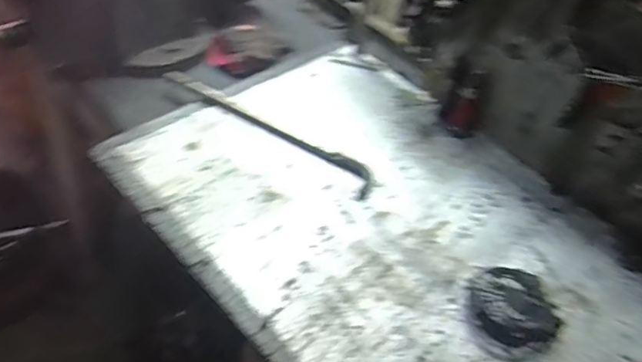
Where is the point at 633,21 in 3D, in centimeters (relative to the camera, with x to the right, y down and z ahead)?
(40.7, -20.8, 74.9)

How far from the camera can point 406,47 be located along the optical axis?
1160mm

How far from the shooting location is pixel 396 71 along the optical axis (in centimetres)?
120.4

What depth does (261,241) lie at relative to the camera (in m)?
0.845

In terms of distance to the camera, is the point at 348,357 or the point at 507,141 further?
the point at 507,141

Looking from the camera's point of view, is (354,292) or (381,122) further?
(381,122)

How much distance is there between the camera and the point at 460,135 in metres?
1.075

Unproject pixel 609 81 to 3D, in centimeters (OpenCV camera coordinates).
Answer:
(39.8, -13.7, 79.3)

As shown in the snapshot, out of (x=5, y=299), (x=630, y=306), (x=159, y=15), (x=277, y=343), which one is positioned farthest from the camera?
(x=5, y=299)

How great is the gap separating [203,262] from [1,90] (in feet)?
3.782

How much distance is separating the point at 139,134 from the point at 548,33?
0.694 metres

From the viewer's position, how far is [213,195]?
904mm

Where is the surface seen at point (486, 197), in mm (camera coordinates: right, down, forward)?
(279, 29, 962)

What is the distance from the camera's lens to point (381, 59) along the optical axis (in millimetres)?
1230

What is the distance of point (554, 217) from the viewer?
3.116 ft

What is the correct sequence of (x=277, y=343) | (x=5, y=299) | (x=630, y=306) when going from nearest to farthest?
(x=277, y=343)
(x=630, y=306)
(x=5, y=299)

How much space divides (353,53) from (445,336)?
64.9 centimetres

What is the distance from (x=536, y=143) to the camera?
996mm

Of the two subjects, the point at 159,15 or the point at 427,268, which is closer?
the point at 427,268

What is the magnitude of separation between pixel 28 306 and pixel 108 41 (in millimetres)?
937

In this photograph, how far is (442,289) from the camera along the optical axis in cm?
82.3

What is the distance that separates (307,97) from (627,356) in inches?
26.13

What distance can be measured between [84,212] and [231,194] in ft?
2.802
